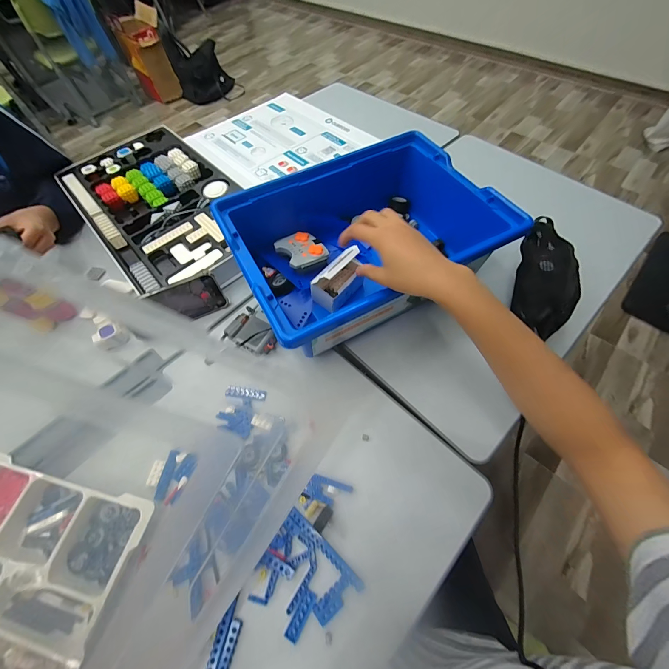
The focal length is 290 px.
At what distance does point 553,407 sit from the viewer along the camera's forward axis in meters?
0.30

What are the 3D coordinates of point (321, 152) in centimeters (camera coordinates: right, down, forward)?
(-3.5, -46.9, 75.7)

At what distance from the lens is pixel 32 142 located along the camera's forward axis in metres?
0.65

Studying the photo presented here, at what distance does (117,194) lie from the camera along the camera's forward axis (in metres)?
0.67

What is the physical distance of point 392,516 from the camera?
1.274ft

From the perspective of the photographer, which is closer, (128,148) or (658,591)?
(658,591)

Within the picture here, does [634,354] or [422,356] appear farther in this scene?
[634,354]

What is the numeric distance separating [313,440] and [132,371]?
31.2 cm

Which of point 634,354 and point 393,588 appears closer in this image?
point 393,588

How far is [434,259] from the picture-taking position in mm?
325

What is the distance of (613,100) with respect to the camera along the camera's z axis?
172.1cm

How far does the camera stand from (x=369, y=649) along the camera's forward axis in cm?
31.8

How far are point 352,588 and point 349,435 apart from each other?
17.4 centimetres

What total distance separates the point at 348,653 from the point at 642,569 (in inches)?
11.28

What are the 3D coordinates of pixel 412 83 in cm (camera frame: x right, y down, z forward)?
(57.4, -183.8, 214.8)

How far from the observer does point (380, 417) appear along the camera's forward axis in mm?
437

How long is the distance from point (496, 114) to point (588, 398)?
97.15 inches

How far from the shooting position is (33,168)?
65.8 centimetres

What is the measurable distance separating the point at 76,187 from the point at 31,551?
709 mm

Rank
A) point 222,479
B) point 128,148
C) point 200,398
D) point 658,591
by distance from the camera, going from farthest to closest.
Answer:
point 128,148, point 200,398, point 222,479, point 658,591

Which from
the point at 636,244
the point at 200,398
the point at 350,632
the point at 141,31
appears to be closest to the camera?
the point at 350,632

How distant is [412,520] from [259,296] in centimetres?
35.5

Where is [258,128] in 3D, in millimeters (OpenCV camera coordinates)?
(-217, -587, 834)
